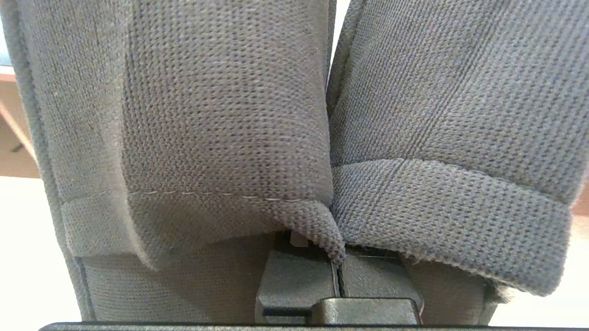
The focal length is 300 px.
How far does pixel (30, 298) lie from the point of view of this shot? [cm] Looks like 67.4cm.
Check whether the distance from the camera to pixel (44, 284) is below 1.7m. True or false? true
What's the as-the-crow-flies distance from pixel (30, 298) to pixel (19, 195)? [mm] Straight line: 323mm.
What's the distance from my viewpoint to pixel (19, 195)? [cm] Close to 83.3cm.
